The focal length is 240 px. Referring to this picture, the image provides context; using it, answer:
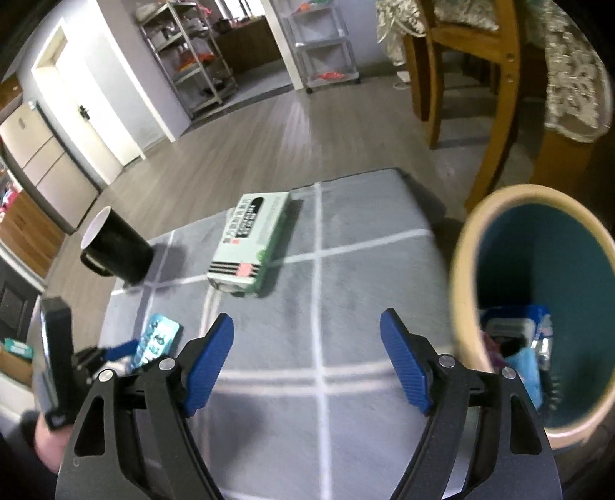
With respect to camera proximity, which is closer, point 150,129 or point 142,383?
point 142,383

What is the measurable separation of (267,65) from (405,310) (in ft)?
11.152

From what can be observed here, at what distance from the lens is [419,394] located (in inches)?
2.55

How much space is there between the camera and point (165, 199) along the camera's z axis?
981mm

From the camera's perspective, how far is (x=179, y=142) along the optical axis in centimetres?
152.6

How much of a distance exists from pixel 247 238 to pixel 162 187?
1.168m

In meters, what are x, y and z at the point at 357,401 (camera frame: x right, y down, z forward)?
(0.038, 0.112, 0.153)

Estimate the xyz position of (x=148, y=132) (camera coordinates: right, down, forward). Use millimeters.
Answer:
(-1405, -1063, 1523)

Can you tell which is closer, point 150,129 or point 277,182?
point 277,182

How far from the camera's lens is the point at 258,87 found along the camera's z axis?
176.2 centimetres

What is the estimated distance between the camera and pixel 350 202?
26.6 cm

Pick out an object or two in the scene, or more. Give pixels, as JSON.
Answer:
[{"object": "shelf rack", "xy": [192, 58]}]

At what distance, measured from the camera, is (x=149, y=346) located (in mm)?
229

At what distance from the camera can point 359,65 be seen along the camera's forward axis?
112.2cm

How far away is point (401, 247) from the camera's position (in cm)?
21.5

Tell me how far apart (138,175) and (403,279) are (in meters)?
2.103

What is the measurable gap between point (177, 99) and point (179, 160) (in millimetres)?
981

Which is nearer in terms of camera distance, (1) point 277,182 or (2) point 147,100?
(1) point 277,182
